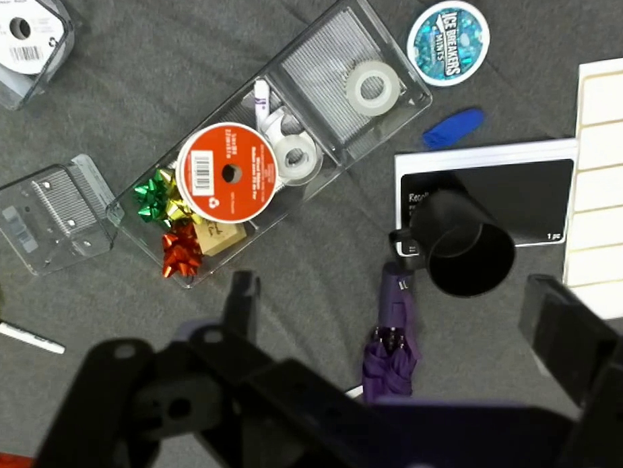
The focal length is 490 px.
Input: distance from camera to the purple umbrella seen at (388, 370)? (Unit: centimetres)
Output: I'd estimate 65.4 centimetres.
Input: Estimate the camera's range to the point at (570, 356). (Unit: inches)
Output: 5.3 inches.
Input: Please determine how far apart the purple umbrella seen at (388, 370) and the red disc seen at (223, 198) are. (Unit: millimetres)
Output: Around 330 millimetres, point to point.
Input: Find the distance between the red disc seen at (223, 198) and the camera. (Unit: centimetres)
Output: The depth is 49.1 centimetres.
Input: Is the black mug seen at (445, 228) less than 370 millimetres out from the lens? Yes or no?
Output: No
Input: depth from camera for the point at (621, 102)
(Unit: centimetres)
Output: Somewhere near 54.0 centimetres.
